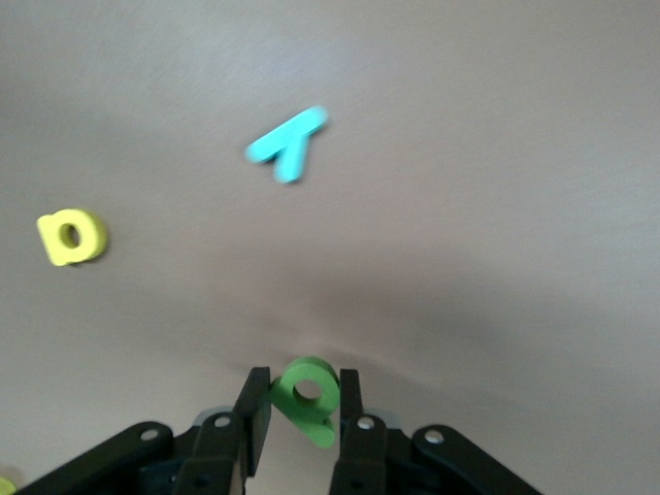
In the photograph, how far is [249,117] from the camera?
17.6cm

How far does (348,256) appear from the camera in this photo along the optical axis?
0.609 ft

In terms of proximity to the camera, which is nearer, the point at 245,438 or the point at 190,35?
the point at 245,438

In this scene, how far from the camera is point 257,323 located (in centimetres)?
19.2

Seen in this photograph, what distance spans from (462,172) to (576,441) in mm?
148

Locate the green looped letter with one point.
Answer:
[306, 397]

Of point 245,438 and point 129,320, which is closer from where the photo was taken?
point 245,438

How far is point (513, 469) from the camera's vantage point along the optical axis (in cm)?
20.2

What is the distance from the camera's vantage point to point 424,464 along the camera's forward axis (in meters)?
0.104

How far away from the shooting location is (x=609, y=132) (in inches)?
6.82

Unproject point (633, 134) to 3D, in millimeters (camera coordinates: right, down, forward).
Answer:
(132, -50, 173)

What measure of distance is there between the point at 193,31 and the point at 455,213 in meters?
0.140

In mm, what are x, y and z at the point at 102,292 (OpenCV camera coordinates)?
(-111, 21, 192)

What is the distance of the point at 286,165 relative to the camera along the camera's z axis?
0.172 meters

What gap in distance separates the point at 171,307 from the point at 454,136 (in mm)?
154

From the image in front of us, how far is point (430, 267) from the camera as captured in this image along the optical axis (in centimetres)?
18.5

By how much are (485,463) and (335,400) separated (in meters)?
0.067
